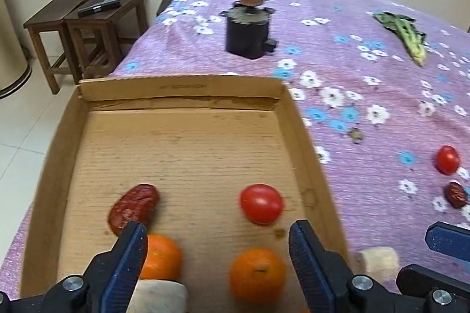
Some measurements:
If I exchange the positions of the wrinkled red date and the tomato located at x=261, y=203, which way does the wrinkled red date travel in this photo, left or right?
right
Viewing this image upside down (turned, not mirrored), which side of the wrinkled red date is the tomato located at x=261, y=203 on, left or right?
left
